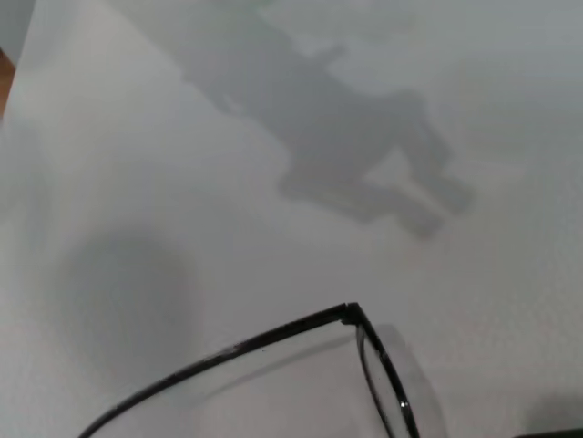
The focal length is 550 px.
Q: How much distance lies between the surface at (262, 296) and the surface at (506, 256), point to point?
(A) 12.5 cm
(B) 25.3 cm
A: A
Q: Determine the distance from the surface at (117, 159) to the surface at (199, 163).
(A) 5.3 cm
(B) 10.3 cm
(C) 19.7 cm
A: A
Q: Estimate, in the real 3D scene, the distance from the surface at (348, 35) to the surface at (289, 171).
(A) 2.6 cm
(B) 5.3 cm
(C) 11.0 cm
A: C
